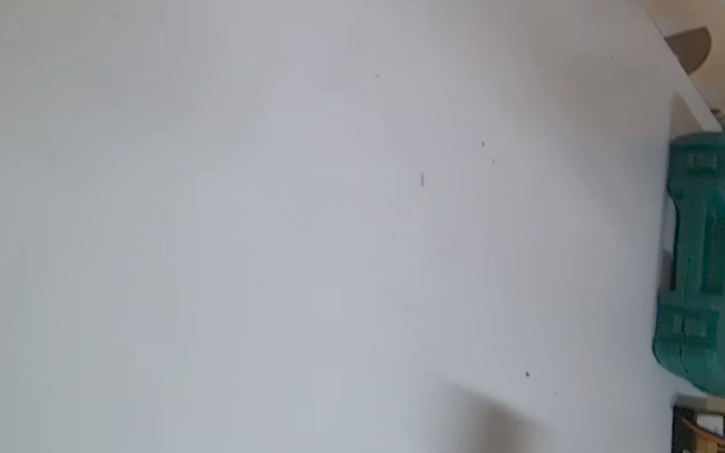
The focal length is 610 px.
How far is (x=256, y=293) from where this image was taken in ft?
0.93

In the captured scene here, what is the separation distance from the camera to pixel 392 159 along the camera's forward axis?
0.36m

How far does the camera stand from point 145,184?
0.775 feet

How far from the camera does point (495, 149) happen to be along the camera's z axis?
0.46 meters

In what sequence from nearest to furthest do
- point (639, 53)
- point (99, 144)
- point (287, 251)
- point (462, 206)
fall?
point (99, 144) < point (287, 251) < point (462, 206) < point (639, 53)

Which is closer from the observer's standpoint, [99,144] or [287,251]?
[99,144]

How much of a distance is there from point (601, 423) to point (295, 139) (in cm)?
42.6

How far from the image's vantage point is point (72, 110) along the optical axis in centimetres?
21.1

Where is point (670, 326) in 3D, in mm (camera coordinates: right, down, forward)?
(299, 91, 688)

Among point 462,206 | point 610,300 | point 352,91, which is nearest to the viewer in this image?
point 352,91

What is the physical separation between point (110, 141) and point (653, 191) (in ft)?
2.04

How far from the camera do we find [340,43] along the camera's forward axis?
328 mm

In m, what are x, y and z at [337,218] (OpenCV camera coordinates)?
(-0.016, -0.004, 0.327)

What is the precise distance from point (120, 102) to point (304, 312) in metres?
0.14

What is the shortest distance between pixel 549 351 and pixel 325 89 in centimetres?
30.1

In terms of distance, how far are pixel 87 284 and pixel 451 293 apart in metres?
0.25

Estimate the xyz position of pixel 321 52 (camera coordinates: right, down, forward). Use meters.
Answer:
(-0.023, -0.086, 0.316)

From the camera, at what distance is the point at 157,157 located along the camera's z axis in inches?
9.47

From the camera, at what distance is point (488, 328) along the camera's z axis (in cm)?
44.6

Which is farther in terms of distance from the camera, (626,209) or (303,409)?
(626,209)

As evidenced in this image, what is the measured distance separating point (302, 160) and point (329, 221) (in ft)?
0.11

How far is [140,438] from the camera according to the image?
0.24m

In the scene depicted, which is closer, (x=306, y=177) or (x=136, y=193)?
(x=136, y=193)
